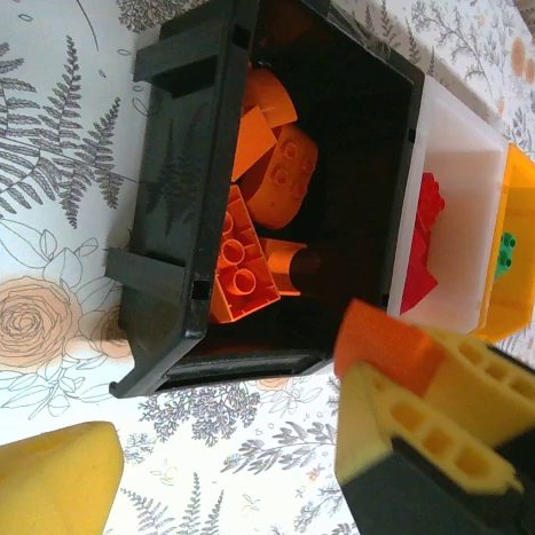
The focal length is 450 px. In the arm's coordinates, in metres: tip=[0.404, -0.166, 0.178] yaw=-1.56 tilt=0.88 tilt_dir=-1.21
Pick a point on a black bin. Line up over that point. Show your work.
Black bin: pixel (355, 92)
Where the gripper would land: (72, 314)
Error right in the image ≈ 0.142 m
Error up in the image ≈ 0.106 m
Image right, in the arm's axes = (cos(yaw), sin(yaw)) = (cos(-1.56), sin(-1.56)) = (0.011, -1.000)
Image up, in the arm's axes = (-sin(yaw), cos(yaw)) = (1.000, 0.011)
Move = error right · image right + error up · image up = 0.142 · (0.011, -1.000) + 0.106 · (1.000, 0.011) = (0.108, -0.141) m
New position = tip + move = (0.404, -0.166) + (0.108, -0.141) = (0.512, -0.307) m
Length of the move = √(0.108² + (-0.141)²) = 0.178 m
Lined up to begin with (within 0.02 m)? 0.178 ≥ 0.02, so no
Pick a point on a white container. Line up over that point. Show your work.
White container: pixel (457, 148)
Where the gripper would land: (72, 314)
Error right in the image ≈ 0.253 m
Error up in the image ≈ 0.082 m
Image right, in the arm's axes = (cos(yaw), sin(yaw)) = (cos(-1.56), sin(-1.56)) = (0.011, -1.000)
Image up, in the arm's axes = (-sin(yaw), cos(yaw)) = (1.000, 0.011)
Move = error right · image right + error up · image up = 0.253 · (0.011, -1.000) + 0.082 · (1.000, 0.011) = (0.085, -0.252) m
New position = tip + move = (0.404, -0.166) + (0.085, -0.252) = (0.489, -0.418) m
Length of the move = √(0.085² + (-0.252)²) = 0.266 m
Lined up to begin with (within 0.02 m)? 0.266 ≥ 0.02, so no
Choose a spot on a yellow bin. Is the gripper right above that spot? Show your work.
Yellow bin: pixel (526, 203)
Where the gripper would land: (72, 314)
Error right in the image ≈ 0.375 m
Error up in the image ≈ 0.038 m
Image right, in the arm's axes = (cos(yaw), sin(yaw)) = (cos(-1.56), sin(-1.56)) = (0.011, -1.000)
Image up, in the arm's axes = (-sin(yaw), cos(yaw)) = (1.000, 0.011)
Move = error right · image right + error up · image up = 0.375 · (0.011, -1.000) + 0.038 · (1.000, 0.011) = (0.042, -0.375) m
New position = tip + move = (0.404, -0.166) + (0.042, -0.375) = (0.446, -0.541) m
Length of the move = √(0.042² + (-0.375)²) = 0.377 m
Lined up (within 0.02 m)? 0.377 ≥ 0.02, so no
